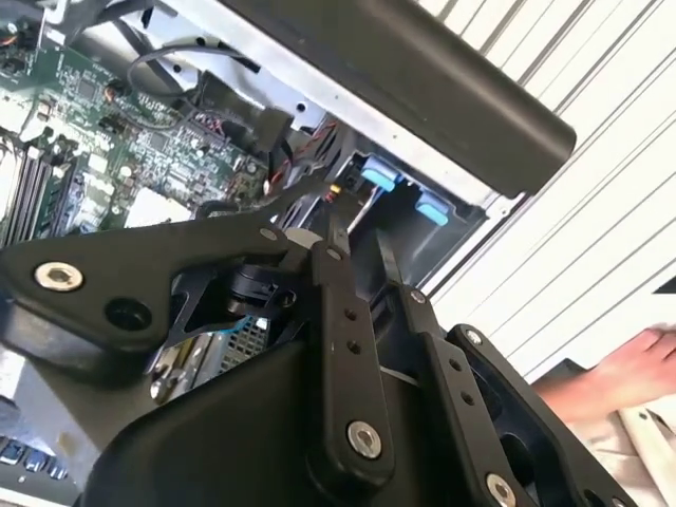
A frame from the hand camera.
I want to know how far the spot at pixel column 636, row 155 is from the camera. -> About 33.2 cm
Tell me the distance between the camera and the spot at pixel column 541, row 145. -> About 17.1 cm
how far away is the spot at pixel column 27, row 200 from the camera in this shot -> About 34.2 cm
